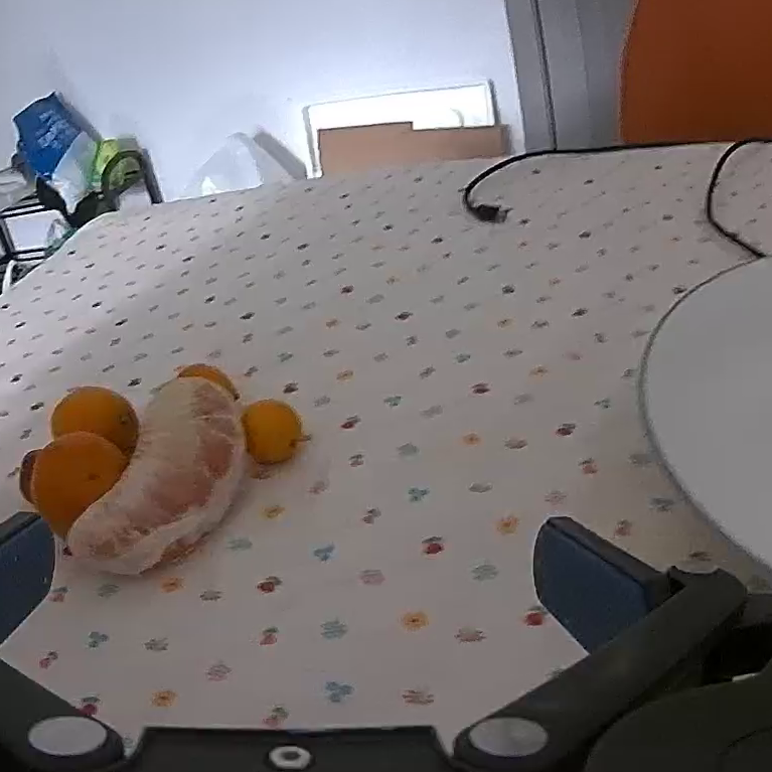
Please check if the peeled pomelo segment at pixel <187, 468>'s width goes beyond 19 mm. yep
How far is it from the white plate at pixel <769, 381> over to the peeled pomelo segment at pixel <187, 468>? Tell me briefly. Just about 224 mm.
